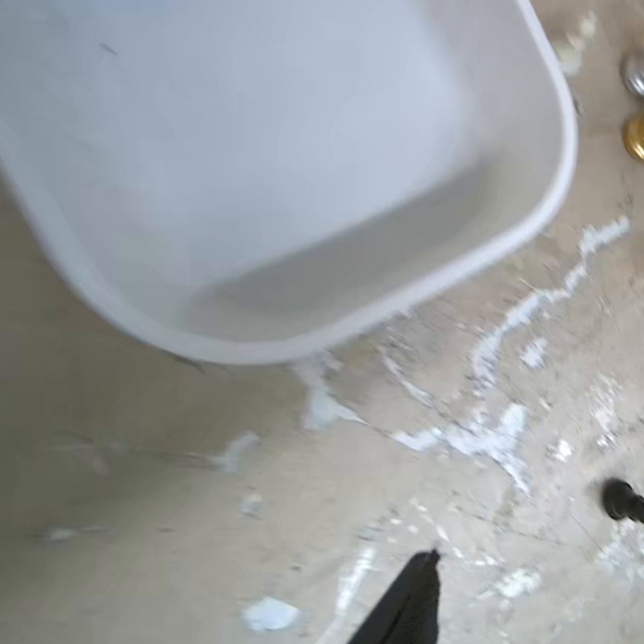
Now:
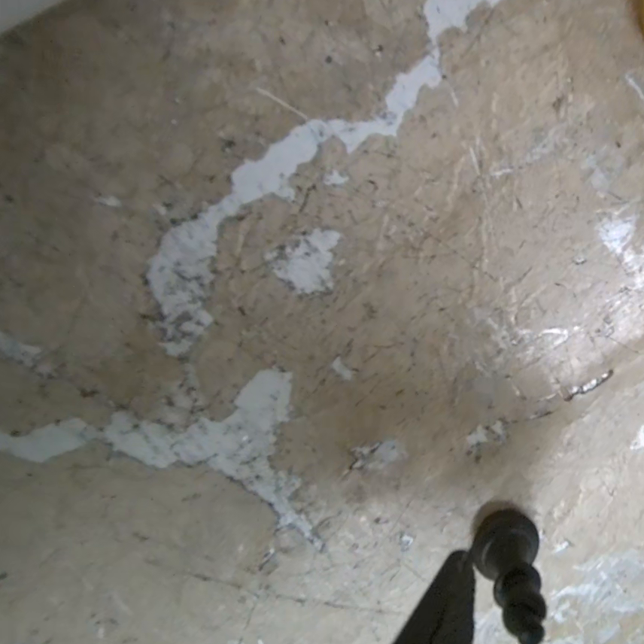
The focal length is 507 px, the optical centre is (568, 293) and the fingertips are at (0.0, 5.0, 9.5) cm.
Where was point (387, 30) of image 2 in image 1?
[565, 253]
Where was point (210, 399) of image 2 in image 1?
[490, 419]
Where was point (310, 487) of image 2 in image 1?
[529, 467]
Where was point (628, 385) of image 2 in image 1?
out of view
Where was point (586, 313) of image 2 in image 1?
out of view
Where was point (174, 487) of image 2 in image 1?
[471, 465]
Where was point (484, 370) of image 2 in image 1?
[604, 406]
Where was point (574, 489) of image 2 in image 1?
out of view
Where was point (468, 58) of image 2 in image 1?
[596, 264]
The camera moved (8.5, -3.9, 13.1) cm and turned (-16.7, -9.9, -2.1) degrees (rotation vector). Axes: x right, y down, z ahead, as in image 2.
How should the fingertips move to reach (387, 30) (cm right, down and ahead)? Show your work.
In image 1: (565, 253)
Lens distortion: small
With the camera's turn undone = (565, 253) rotated by (16.7, 9.9, 2.1) degrees = (661, 96)
Disparity in x = 661 - 387 = 274 px
Pixels from centre = 661 - 568 = 93 px
Depth = (focal length × move right - pixels from centre × move ahead) / disparity = (507 × 8.5 - 93 × 13.1) / 274 = (4309.5 - 1218.3) / 274 = 3091.2 / 274 = 11.3 cm
Right of the camera ≈ -4.1 cm
Down from the camera ≈ -5.5 cm
From the fingertips = (right, down, depth) - fingertips = (-4.1, -5.5, 11.3) - (0.0, 5.0, 9.5) = (-4.1, -10.5, 1.8) cm
Is that point where the fingertips would close? no
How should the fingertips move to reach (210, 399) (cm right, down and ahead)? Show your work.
In image 1: (490, 419)
Lens distortion: small
With the camera's turn undone = (490, 419) rotated by (16.7, 9.9, 2.1) degrees = (578, 267)
Disparity in x = 578 - 210 = 368 px
Pixels from centre = 578 - 568 = 10 px
Depth = (focal length × move right - pixels from centre × move ahead) / disparity = (507 × 8.5 - 10 × 13.1) / 368 = (4309.5 - 131) / 368 = 4178.5 / 368 = 11.4 cm
Right of the camera ≈ -8.1 cm
Down from the camera ≈ 2.2 cm
From the fingertips = (right, down, depth) - fingertips = (-8.1, 2.2, 11.4) - (0.0, 5.0, 9.5) = (-8.1, -2.8, 1.9) cm
Is that point where the fingertips would close? no
